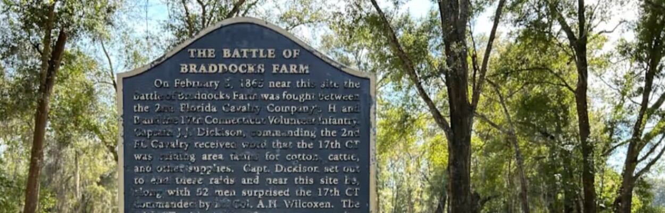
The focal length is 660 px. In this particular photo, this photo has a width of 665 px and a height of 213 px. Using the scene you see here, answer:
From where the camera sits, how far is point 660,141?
15172 millimetres

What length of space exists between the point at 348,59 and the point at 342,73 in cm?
1265

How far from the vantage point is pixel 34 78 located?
525 inches

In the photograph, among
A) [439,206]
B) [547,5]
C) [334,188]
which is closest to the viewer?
[334,188]

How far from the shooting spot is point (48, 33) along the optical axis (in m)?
12.7

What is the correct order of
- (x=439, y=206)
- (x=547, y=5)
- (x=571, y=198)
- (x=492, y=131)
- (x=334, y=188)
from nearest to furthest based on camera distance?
1. (x=334, y=188)
2. (x=547, y=5)
3. (x=571, y=198)
4. (x=492, y=131)
5. (x=439, y=206)

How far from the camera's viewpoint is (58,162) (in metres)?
23.8

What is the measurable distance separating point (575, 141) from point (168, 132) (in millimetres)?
12766

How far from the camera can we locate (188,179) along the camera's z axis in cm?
570

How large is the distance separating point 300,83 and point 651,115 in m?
11.6

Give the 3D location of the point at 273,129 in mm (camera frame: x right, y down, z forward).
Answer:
(-512, 202, 5754)

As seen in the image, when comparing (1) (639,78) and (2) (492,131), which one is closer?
(1) (639,78)

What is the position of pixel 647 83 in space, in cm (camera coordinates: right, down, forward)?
(696, -50, 1461)

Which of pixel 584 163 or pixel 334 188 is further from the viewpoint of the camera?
pixel 584 163

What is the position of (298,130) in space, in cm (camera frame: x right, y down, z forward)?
(-29, 21, 575)

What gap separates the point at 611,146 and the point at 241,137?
493 inches

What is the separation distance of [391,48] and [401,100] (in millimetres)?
4018

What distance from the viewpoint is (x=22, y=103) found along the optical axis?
13531 mm

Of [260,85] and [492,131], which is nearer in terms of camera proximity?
[260,85]

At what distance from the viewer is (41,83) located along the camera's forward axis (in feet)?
43.3

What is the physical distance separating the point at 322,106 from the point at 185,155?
1.26 metres

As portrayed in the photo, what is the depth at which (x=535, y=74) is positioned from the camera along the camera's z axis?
16125 mm

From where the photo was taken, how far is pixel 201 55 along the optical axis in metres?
5.87
